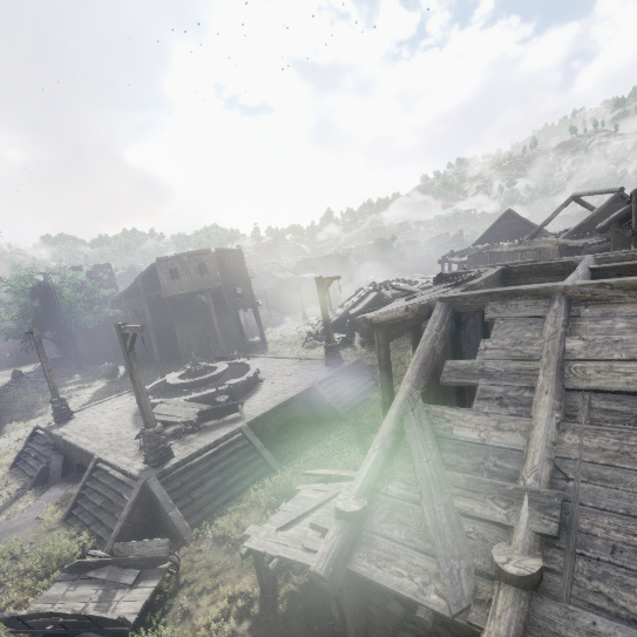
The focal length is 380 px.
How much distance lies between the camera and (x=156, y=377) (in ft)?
70.5

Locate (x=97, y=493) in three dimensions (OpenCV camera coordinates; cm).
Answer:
(-762, 608, 1279)

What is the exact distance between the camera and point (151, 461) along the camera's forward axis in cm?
1214

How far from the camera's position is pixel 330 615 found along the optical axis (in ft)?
24.7

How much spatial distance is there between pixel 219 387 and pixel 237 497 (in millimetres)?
6195

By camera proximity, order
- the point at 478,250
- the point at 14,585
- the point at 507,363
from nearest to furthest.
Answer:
the point at 507,363 → the point at 14,585 → the point at 478,250

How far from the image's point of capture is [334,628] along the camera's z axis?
6652 mm

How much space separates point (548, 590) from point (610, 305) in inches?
200

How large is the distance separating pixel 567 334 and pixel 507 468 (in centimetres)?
286

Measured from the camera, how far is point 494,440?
591 cm

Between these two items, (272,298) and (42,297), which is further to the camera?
(272,298)

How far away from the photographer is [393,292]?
30.2m

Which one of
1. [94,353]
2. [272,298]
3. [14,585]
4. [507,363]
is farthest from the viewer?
[272,298]

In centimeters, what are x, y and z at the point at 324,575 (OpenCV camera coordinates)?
(9, 382, 536)

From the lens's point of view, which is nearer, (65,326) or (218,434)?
(218,434)

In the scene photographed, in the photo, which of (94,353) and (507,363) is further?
(94,353)

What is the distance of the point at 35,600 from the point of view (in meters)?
9.39

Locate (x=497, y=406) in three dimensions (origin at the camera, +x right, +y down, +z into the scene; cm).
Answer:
(311, 154, 638)

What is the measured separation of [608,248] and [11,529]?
34.8 meters

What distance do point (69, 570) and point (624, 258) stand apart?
16788mm

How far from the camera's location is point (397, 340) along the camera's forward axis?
2905 centimetres

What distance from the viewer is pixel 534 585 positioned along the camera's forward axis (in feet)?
13.8

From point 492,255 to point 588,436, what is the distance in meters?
34.4
